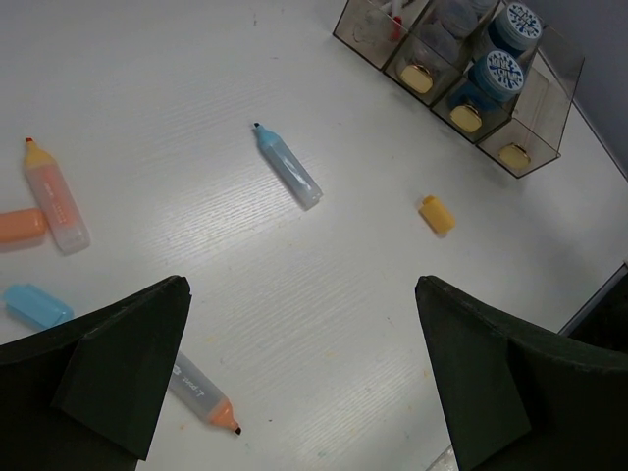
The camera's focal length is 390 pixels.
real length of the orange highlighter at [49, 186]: 4.1 inches.
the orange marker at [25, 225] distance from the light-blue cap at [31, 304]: 2.4 inches.
